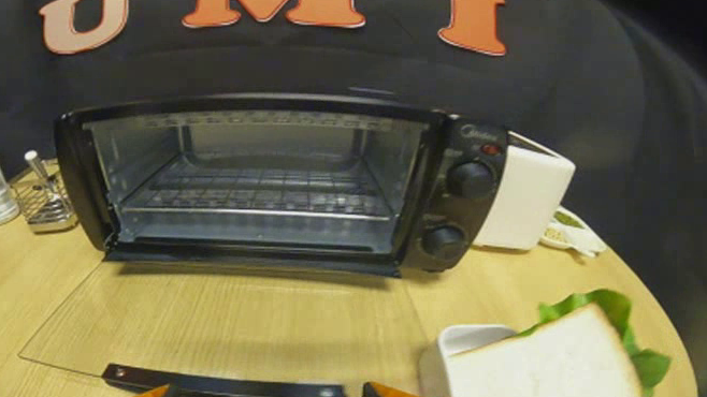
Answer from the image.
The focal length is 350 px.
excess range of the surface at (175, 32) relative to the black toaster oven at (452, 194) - 344 mm
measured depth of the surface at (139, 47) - 620 mm
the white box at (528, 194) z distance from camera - 370 mm
